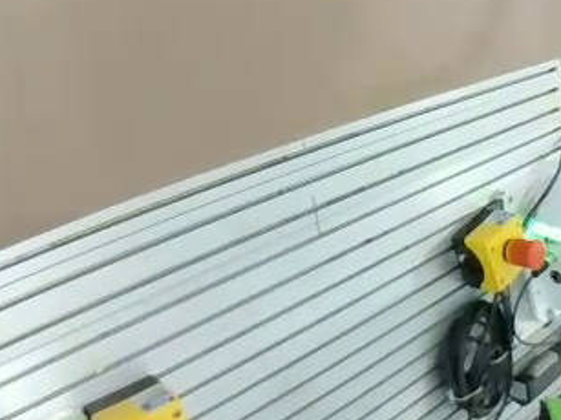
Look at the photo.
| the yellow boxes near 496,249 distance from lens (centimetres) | 78 |
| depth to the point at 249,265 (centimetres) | 65 |
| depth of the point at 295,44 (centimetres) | 47 |
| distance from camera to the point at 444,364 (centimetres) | 85 |
